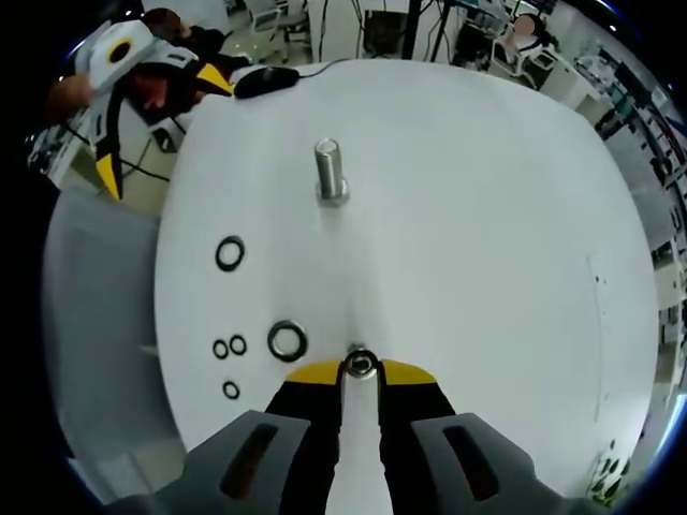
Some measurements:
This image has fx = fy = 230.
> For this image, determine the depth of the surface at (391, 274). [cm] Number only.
19.3
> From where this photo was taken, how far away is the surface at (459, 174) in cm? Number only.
22.5
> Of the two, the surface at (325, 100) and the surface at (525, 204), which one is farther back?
surface at (325, 100)
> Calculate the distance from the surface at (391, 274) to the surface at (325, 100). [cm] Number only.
25.8
